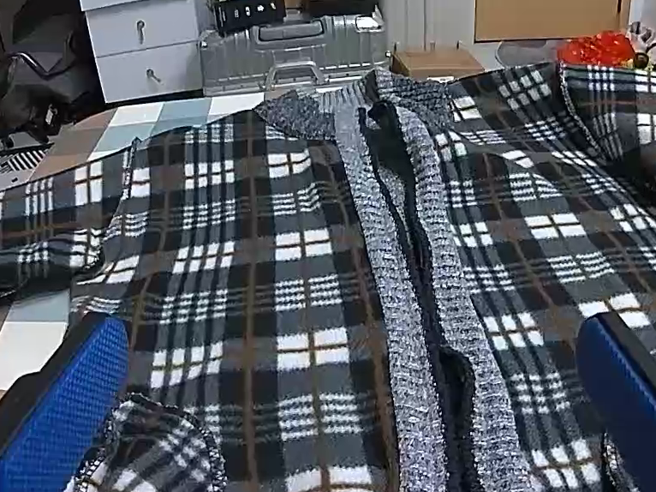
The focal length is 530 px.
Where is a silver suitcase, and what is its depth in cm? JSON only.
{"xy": [330, 48], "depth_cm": 123.0}
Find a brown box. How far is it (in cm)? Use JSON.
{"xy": [448, 60], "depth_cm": 141.1}
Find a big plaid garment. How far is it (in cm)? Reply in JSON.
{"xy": [353, 474], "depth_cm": 21.9}
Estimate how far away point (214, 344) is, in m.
0.293
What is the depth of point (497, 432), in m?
0.230
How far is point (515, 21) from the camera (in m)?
2.019
